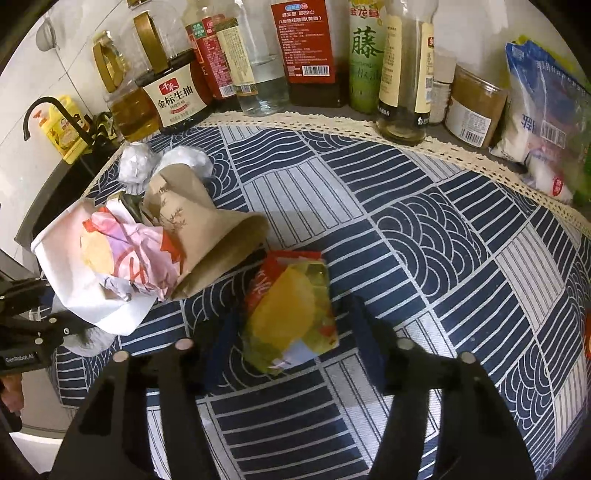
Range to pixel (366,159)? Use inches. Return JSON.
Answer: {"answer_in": 7.2}
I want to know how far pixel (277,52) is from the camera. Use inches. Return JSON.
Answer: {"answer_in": 7.4}
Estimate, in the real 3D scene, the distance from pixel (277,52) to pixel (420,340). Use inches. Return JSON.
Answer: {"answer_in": 11.7}
